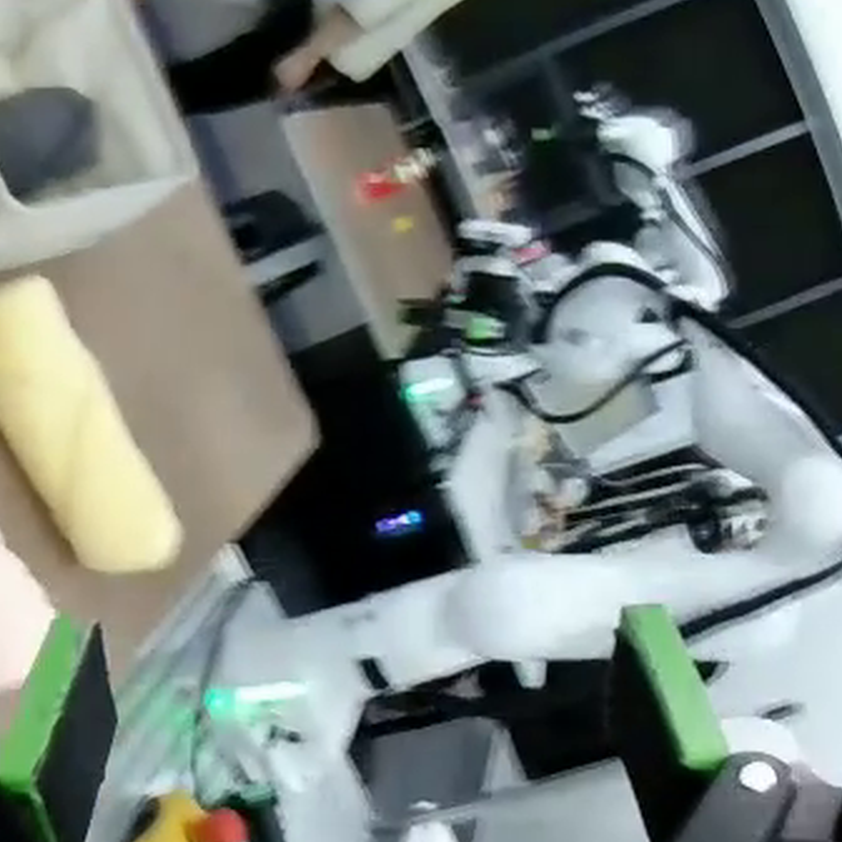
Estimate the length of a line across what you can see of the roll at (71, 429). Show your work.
Real size ≈ 7.8 cm
Opposite edges: (19, 457), (116, 406)
Size in the image = √((116 - 19)² + (457 - 406)²) = 110 px
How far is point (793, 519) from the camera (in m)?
0.803
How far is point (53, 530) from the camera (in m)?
0.627
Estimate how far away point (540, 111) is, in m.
4.064
